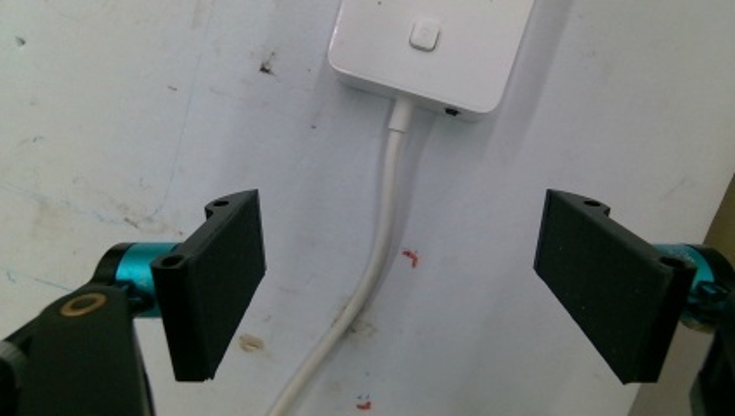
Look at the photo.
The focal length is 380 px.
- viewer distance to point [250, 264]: 102 mm
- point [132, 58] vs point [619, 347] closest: Point [619, 347]
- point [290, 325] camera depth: 227 mm
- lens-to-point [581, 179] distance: 203 mm
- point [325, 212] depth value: 219 mm
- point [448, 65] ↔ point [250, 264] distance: 131 mm
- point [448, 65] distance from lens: 176 mm
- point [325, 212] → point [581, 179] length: 143 mm
